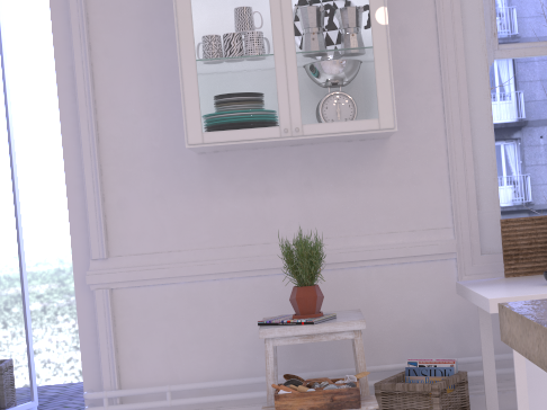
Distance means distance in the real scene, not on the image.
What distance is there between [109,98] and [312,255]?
3.86 feet

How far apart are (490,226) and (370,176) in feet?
1.86

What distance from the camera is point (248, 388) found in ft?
14.0

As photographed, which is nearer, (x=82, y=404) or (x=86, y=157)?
(x=86, y=157)

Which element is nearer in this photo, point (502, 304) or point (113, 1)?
point (502, 304)

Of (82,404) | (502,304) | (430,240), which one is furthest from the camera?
(82,404)

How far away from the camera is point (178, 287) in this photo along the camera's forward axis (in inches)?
169

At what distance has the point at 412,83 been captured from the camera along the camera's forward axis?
168 inches

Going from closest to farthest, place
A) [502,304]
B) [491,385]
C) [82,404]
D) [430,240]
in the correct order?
[502,304]
[491,385]
[430,240]
[82,404]

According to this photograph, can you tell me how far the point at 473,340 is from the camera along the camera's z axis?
4249mm

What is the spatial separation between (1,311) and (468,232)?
2.43 metres

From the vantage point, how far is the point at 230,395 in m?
4.22

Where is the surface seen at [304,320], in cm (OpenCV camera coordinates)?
(12, 43, 370)

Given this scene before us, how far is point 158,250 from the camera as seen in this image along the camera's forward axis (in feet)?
14.1

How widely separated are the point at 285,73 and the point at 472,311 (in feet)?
4.31

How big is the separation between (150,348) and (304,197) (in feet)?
3.00

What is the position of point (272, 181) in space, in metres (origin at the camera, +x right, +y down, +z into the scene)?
(0.00, -0.10, 4.28)

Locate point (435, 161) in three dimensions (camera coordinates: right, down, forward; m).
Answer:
(0.69, -0.19, 4.25)

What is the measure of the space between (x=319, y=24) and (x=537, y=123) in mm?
4123

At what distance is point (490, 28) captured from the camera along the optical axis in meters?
4.38

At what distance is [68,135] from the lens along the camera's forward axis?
4354mm

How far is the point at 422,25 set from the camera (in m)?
4.25

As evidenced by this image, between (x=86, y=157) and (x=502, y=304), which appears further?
(x=86, y=157)
